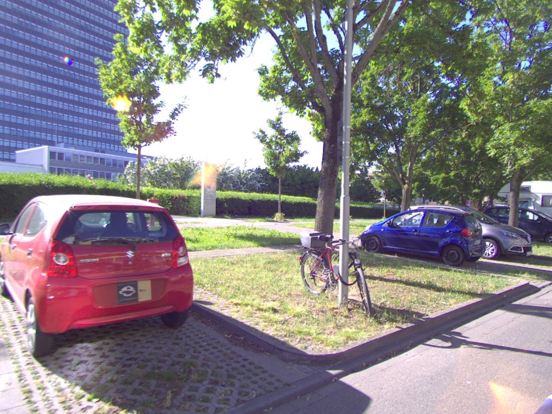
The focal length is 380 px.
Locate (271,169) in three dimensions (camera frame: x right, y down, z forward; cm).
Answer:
(-33, -216, 2278)

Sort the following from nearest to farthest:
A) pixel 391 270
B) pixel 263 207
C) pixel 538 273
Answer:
1. pixel 391 270
2. pixel 538 273
3. pixel 263 207

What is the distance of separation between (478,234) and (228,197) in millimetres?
16521

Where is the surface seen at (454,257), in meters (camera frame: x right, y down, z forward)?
(4.72, 1.28, 10.22)

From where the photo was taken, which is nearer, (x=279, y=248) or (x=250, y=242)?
(x=279, y=248)

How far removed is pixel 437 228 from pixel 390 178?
1167 inches

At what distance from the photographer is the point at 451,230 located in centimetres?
1027

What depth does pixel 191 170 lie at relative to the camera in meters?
47.8

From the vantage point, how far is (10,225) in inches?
185

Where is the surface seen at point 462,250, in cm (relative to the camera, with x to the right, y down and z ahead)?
(486, 110, 1010)

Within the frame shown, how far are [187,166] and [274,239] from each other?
111 ft

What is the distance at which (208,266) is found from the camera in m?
7.29

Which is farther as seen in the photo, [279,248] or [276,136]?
[276,136]

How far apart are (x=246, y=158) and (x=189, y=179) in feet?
43.6

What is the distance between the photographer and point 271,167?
2285 centimetres

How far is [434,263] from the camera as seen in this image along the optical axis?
31.5 ft

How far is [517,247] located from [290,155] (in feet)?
40.8

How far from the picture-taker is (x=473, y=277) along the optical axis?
8.00 m

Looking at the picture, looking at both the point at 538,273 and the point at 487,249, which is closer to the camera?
the point at 538,273

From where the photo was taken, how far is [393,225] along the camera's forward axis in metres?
11.4

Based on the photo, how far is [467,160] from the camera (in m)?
34.8

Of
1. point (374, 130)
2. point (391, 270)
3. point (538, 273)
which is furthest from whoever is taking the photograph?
point (374, 130)

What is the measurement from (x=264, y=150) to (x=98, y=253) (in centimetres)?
1998
